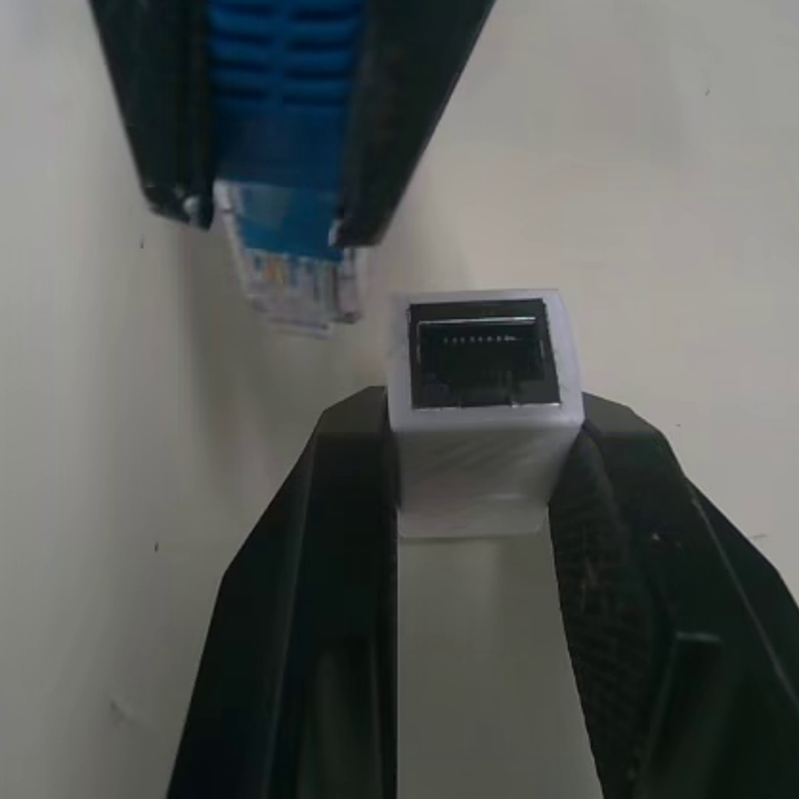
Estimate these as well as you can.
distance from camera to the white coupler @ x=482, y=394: 0.080 m
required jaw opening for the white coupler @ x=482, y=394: 0.020 m
